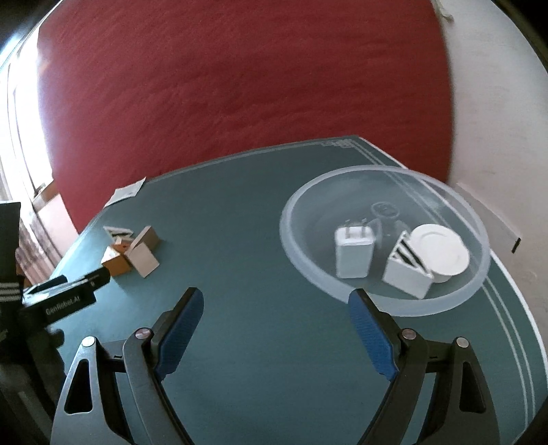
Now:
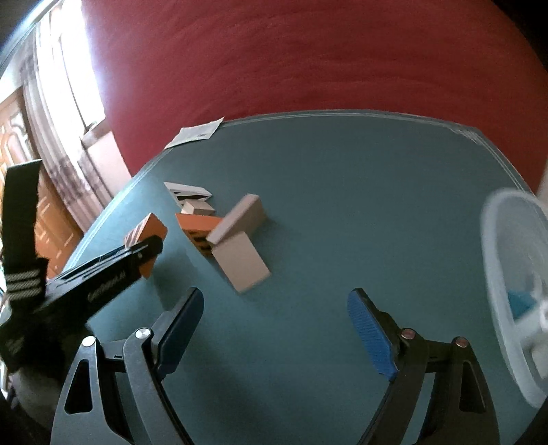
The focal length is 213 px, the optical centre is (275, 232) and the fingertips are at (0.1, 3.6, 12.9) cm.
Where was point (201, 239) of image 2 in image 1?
[123, 254]
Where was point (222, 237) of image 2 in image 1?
[132, 249]
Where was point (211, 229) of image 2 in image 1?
[128, 248]
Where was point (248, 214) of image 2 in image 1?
[145, 236]
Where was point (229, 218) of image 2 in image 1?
[136, 239]
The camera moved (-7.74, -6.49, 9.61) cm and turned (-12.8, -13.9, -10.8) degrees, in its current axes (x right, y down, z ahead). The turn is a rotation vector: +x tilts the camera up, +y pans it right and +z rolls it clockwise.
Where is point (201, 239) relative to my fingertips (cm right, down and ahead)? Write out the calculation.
In image 1: (123, 254)
Lens distortion: large, but it mostly cancels out here
With the camera's turn undone = (123, 254) rotated by (12.8, 13.9, 10.8) degrees = (192, 185)
Parallax in y = 185 - 239 = -54 px
Pixels from centre = 185 - 232 = -47 px
Depth = (focal length * move down - pixels from centre * move ahead) / parallax = (213 * (-6.49) - (-47) * 9.61) / (-54) = (-1382.37 - (-451.67)) / (-54) = -930.7 / (-54) = 17.2 cm
Right of the camera ~ -6.2 cm
Down from the camera ~ 0.6 cm
Offset = (right, down, depth) - fingertips = (-6.2, 0.6, 17.2) - (0.1, 3.6, 12.9) = (-6.3, -3.0, 4.3) cm
Between the fingers? no
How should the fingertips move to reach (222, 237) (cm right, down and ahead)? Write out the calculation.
In image 1: (132, 249)
Lens distortion: large, but it mostly cancels out here
With the camera's turn undone = (132, 249) rotated by (12.8, 13.9, 10.8) degrees = (199, 182)
Parallax in y = 182 - 237 = -55 px
Pixels from centre = 182 - 232 = -50 px
Depth = (focal length * move down - pixels from centre * move ahead) / parallax = (213 * (-6.49) - (-50) * 9.61) / (-55) = (-1382.37 - (-480.5)) / (-55) = -901.87 / (-55) = 16.4 cm
Right of the camera = (x - centre x) * depth / focal length = (222 - 275) * 16.4 / 213 = -4.1 cm
Down from the camera = (y - centre y) * depth / focal length = (237 - 232) * 16.4 / 213 = 0.4 cm
Offset = (right, down, depth) - fingertips = (-4.1, 0.4, 16.4) - (0.1, 3.6, 12.9) = (-4.2, -3.2, 3.5) cm
Between the fingers? no
